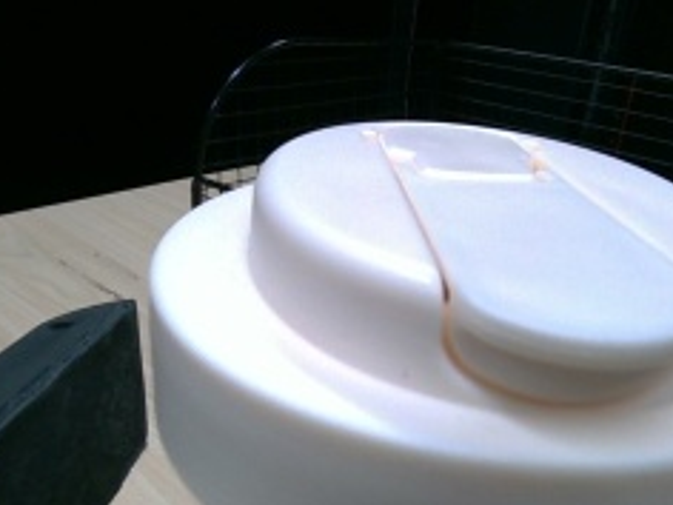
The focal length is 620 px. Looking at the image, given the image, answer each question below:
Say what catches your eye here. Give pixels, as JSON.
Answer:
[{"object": "lid", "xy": [477, 318]}]

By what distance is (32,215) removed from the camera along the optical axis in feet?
1.753

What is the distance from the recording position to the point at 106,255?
1.557 feet

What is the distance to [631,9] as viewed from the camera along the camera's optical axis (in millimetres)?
1543

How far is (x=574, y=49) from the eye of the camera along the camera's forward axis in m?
1.513

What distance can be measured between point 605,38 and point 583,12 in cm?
11.5

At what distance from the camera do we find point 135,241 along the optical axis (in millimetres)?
504

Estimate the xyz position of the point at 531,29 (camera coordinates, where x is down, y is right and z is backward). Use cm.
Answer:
(-57.0, 50.3, -157.3)

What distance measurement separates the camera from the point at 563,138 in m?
1.618

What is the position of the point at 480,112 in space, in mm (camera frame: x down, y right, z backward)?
(-381, 396, -1682)

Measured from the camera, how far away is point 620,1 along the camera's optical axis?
4.944ft

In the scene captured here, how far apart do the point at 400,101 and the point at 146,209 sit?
1222 mm

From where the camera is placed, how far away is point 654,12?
1.523 meters
